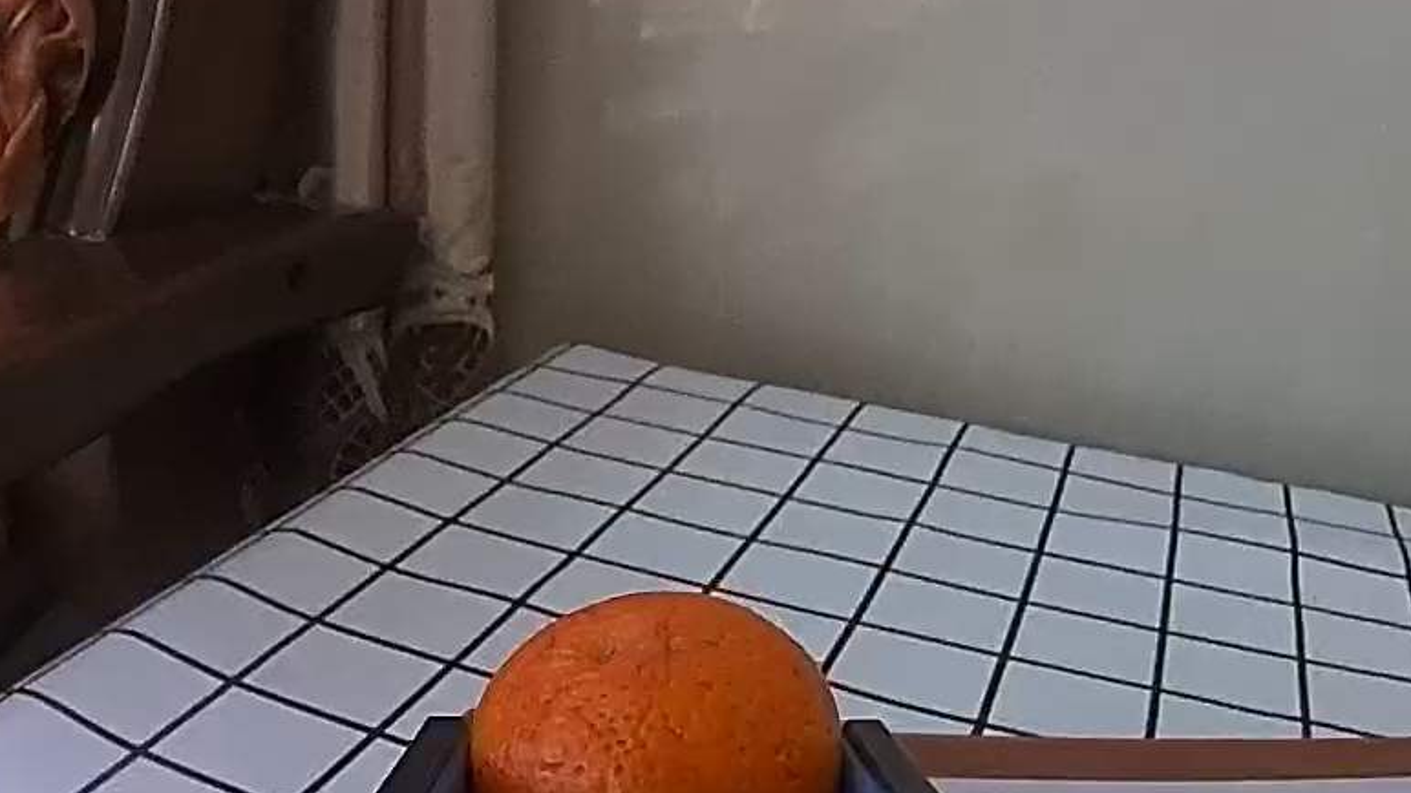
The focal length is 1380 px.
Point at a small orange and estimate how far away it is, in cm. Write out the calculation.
Location: (653, 755)
Endpoints: (470, 768), (838, 768)
Size in the image = 838 - 470 = 368 px
Real size: about 3.6 cm
Depth = focal length * real size / size in the image = 1380 * 3.6 / 368 = 13.5 cm
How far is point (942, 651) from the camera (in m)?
0.401
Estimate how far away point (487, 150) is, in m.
0.655
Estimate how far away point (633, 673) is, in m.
0.132
